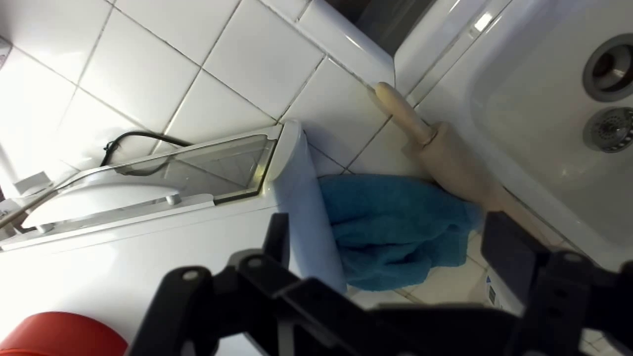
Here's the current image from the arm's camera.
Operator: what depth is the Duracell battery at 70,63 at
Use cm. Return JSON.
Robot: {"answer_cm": null}
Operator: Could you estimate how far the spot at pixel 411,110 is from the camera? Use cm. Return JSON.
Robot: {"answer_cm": 42.7}
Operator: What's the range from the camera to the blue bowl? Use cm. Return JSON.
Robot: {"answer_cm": null}
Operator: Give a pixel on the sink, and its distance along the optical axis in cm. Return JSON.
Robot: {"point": [534, 99], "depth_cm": 46.2}
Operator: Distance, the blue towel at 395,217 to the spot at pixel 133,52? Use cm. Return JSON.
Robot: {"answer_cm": 39.4}
